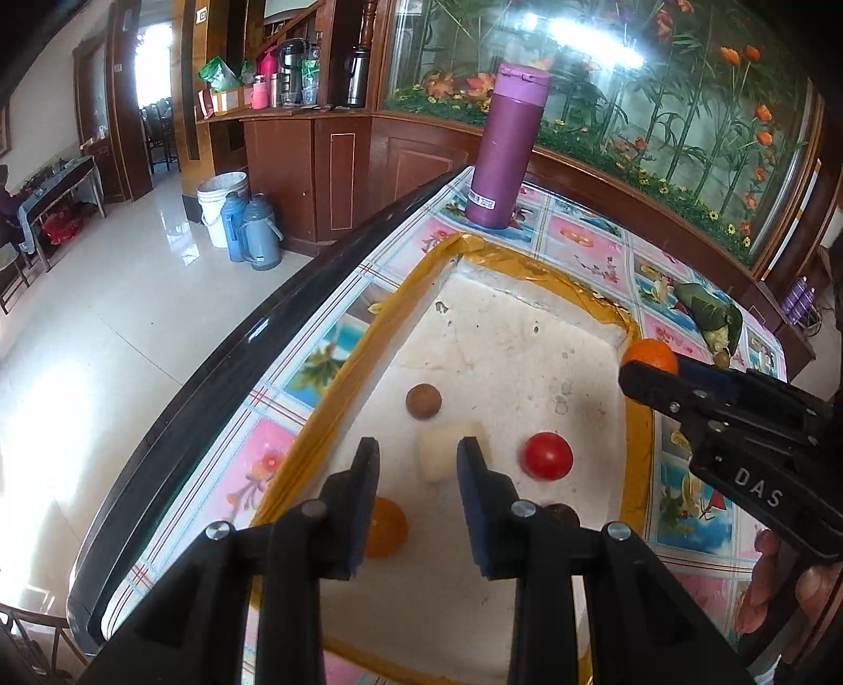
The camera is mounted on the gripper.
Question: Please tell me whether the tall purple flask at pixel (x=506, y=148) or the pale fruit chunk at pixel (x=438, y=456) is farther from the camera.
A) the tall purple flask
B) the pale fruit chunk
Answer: A)

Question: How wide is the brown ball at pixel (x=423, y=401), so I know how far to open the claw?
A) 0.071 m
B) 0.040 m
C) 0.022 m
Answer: C)

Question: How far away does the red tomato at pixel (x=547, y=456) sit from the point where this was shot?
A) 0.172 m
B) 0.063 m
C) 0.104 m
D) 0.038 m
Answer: A)

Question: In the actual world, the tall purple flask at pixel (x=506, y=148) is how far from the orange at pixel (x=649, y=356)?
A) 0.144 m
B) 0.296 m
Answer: B)

